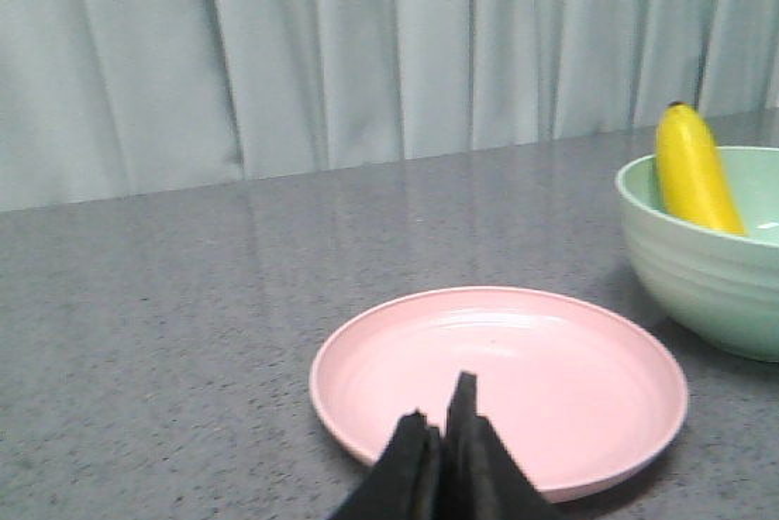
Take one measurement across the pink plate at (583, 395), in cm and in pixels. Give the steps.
True size: about 19.0 cm
Edge pixels: (319, 349), (681, 423)
Size in pixels = sqrt((681 - 319)^2 + (423 - 349)^2) = 369 px
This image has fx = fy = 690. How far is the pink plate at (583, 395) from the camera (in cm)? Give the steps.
Distance = focal length * true size / size in pixels = 690 * 19.0 / 369 = 35.5 cm
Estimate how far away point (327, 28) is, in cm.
73.1
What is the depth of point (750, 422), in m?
0.36
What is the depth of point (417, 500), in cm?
9.3
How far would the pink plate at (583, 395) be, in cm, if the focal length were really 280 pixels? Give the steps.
Distance = focal length * true size / size in pixels = 280 * 19.0 / 369 = 14.4 cm
